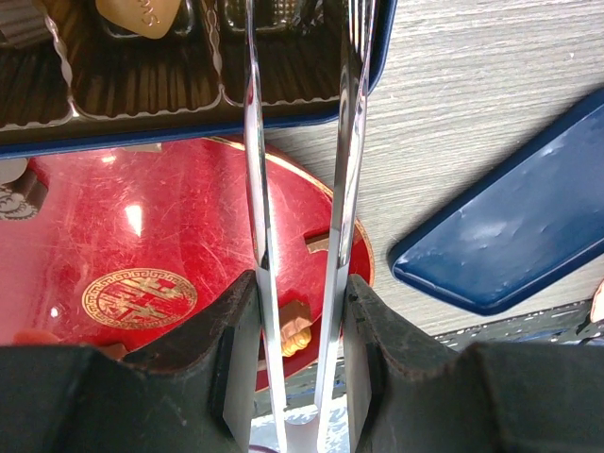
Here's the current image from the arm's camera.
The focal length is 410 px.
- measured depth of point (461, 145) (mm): 235
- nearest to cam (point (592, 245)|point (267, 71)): point (267, 71)
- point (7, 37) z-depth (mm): 128
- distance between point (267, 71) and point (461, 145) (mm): 140
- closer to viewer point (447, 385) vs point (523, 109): point (447, 385)
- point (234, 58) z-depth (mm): 147
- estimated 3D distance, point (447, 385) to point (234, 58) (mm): 136
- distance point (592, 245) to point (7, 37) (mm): 428
